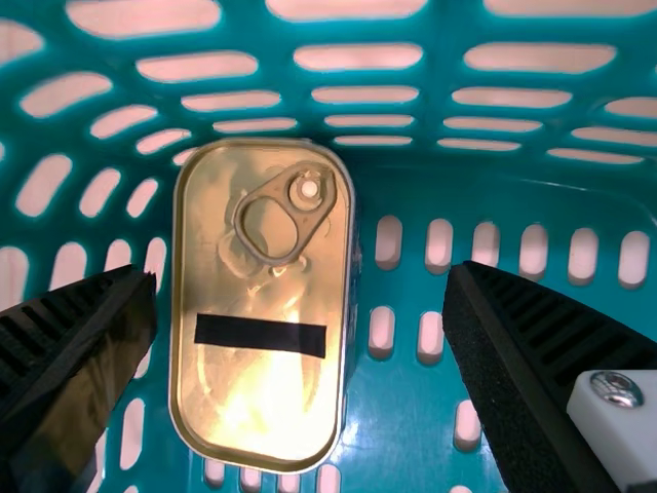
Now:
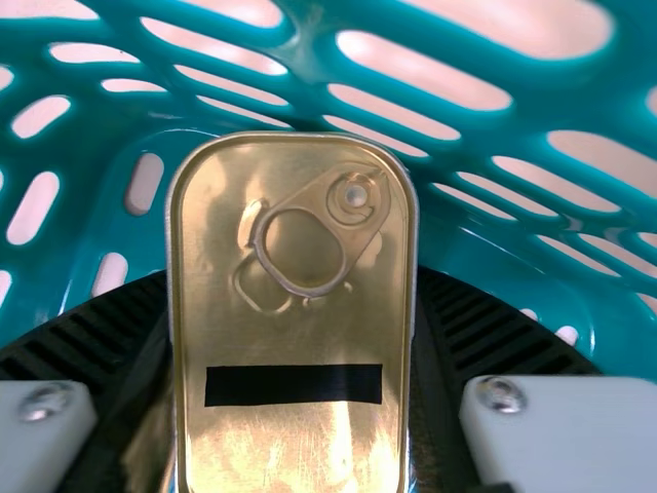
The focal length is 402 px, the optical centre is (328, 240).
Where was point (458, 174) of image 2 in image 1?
[443, 124]
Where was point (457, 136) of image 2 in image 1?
[417, 94]
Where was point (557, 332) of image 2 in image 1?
[623, 243]
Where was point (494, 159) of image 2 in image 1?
[453, 97]
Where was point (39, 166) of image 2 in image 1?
[149, 234]
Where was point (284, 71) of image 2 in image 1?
[277, 95]
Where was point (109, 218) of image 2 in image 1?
hidden
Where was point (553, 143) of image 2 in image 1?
[472, 64]
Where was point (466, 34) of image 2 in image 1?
[357, 21]
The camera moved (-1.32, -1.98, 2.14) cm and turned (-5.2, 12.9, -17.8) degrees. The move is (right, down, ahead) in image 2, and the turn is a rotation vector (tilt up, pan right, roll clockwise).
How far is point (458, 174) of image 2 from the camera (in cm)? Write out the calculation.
Same point in image 1: (443, 124)
Lens distortion: small
With the camera's turn undone = (443, 124) rotated by (5.2, -12.9, 17.8) degrees = (387, 117)
Parallax in x = 387 - 458 = -71 px
Pixels from centre = 387 - 328 = 59 px
Depth = (focal length * move right - pixels from centre * move ahead) / parallax = (402 * (-1.32) - 59 * 2.14) / (-71) = (-530.64 - 126.26) / (-71) = -656.9 / (-71) = 9.3 cm
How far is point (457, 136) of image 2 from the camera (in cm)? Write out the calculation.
Same point in image 1: (417, 94)
Lens distortion: small
With the camera's turn undone = (417, 94) rotated by (5.2, -12.9, 17.8) degrees = (373, 79)
Parallax in x = 373 - 457 = -84 px
Pixels from centre = 373 - 328 = 45 px
Depth = (focal length * move right - pixels from centre * move ahead) / parallax = (402 * (-1.32) - 45 * 2.14) / (-84) = (-530.64 - 96.3) / (-84) = -626.94 / (-84) = 7.5 cm
